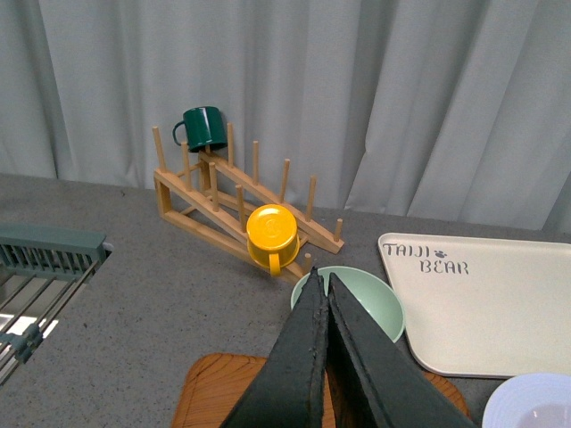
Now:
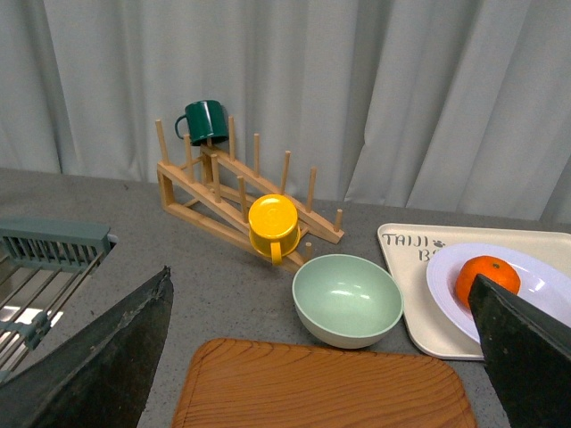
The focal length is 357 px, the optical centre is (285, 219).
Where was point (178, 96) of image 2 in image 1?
[177, 101]
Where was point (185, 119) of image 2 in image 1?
[183, 125]
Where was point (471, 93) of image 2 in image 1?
[474, 101]
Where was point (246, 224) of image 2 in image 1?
[244, 234]
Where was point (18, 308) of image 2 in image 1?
[11, 316]
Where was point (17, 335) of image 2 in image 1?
[8, 347]
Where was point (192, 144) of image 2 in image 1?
[190, 150]
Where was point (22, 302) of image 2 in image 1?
[16, 310]
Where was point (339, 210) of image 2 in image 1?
[339, 220]
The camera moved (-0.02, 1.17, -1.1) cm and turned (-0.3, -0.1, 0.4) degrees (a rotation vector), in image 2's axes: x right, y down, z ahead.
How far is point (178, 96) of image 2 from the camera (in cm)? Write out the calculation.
Match in image 1: (177, 101)
Lens distortion: small
With the camera's turn undone = (177, 101) rotated by (0.3, 0.1, -0.4) degrees = (177, 100)
Shift in y = 100 - 96 = 4 px, too small to triangulate
Estimated depth ≈ 65.5 cm
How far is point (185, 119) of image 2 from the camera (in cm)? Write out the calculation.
Match in image 1: (183, 125)
Lens distortion: small
With the camera's turn undone = (183, 125) rotated by (0.3, 0.1, -0.4) degrees = (183, 124)
Shift in y = 124 - 119 = 5 px, too small to triangulate
Estimated depth ≈ 67.0 cm
